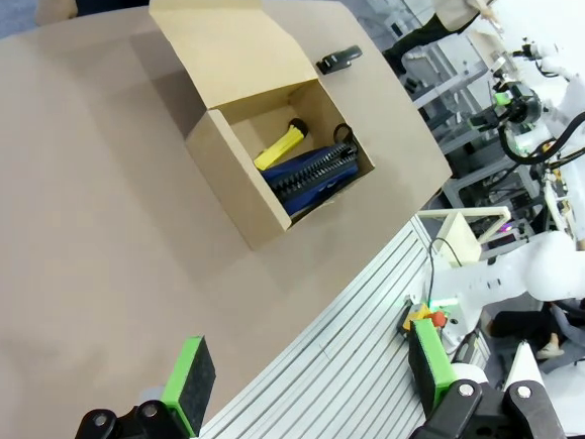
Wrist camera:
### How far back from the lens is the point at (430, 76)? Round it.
Roughly 3.3 metres.

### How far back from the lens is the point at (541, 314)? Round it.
Roughly 2.1 metres.

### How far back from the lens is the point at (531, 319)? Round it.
Roughly 2.1 metres.

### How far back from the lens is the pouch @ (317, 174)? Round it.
Roughly 0.5 metres.

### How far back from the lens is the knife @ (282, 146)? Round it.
Roughly 0.6 metres.

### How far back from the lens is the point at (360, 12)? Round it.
Roughly 2.7 metres.

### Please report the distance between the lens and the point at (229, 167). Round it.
0.5 metres from the camera.

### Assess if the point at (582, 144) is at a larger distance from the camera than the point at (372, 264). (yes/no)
yes

